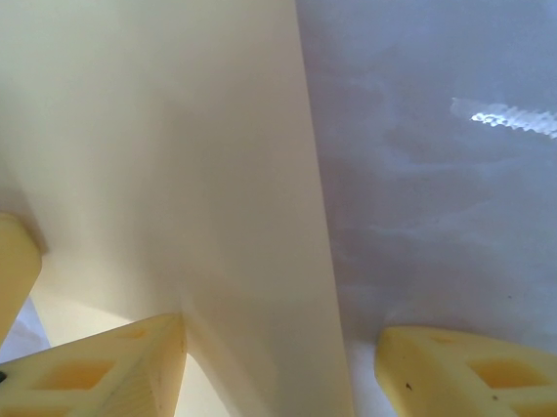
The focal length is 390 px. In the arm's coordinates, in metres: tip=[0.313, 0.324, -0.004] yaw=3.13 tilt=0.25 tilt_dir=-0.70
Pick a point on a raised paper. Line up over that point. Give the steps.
Raised paper: pixel (171, 144)
Where the gripper would land: (291, 331)
Gap right in the image ≈ -0.023 m
Gap up in the image ≈ 0.048 m
Image right, in the arm's axes = (cos(yaw), sin(yaw)) = (cos(3.13), sin(3.13)) = (-1.000, 0.012)
Image up, in the arm's axes = (-sin(yaw), cos(yaw)) = (-0.012, -1.000)
Move = gap right · image right + gap up · image up = -0.023 · (-1.000, 0.012) + 0.048 · (-0.012, -1.000) = (0.022, -0.048) m
New position = tip + move = (0.313, 0.324) + (0.022, -0.048) = (0.335, 0.276) m
Length of the move = √(0.022² + (-0.048)²) = 0.053 m
Lined up to begin with (within 0.02 m)? 0.053 ≥ 0.02, so no
